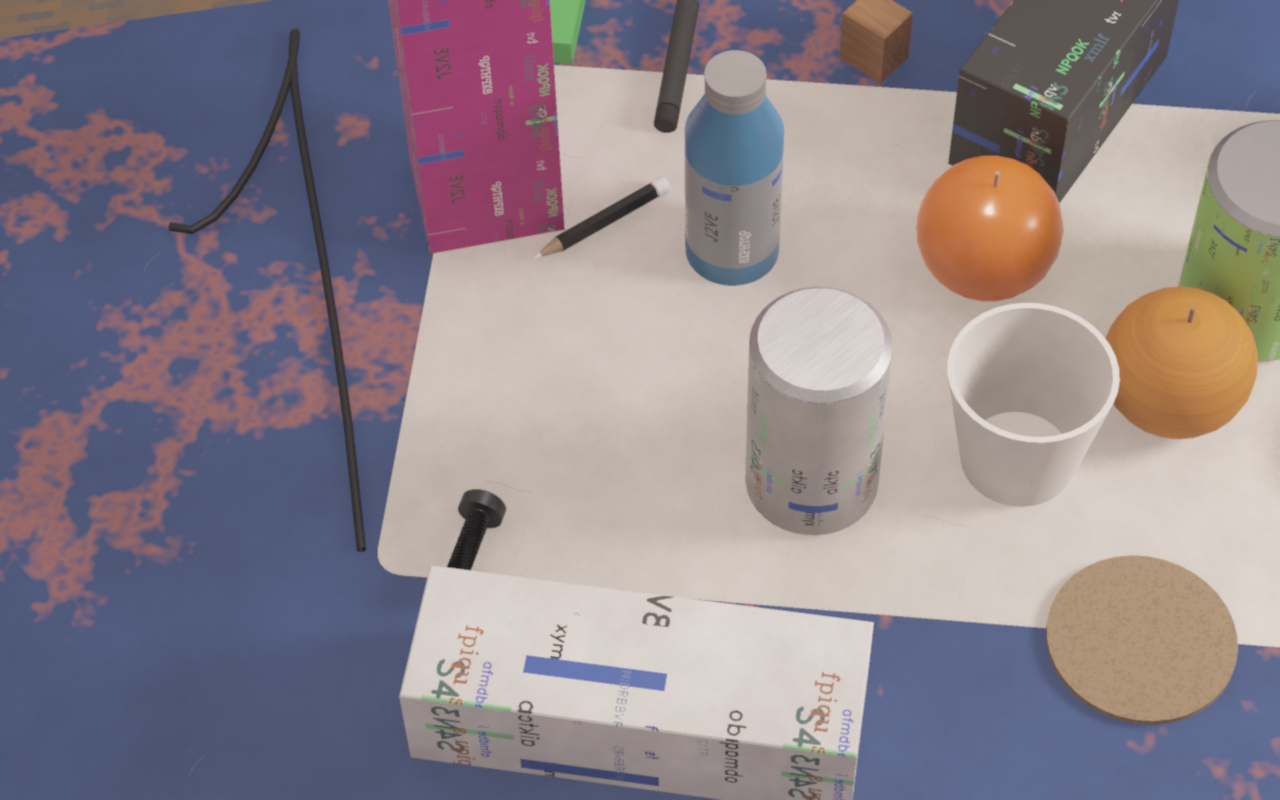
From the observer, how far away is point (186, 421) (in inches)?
53.13

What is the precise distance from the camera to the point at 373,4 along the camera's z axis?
1511 millimetres

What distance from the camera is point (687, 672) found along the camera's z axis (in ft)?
3.915

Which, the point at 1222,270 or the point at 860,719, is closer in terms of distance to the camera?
the point at 860,719

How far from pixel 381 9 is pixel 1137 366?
0.491 metres

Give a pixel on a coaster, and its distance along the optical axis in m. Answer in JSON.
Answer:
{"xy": [1141, 640], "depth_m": 1.263}

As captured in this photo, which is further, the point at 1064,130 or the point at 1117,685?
the point at 1064,130

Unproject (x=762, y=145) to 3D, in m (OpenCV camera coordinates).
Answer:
(0.060, -0.125, 1.312)

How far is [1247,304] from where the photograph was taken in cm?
131.7

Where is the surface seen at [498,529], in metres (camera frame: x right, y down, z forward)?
(-0.070, 0.064, 1.309)

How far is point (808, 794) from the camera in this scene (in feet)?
3.953

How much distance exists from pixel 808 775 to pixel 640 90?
0.447 m

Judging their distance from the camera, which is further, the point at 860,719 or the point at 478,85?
the point at 478,85

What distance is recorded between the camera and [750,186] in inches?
52.24

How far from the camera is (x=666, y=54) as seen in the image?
1.475m

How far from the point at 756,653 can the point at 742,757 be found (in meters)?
0.047

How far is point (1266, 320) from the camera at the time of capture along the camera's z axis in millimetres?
1324

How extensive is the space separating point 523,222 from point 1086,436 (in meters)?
0.328
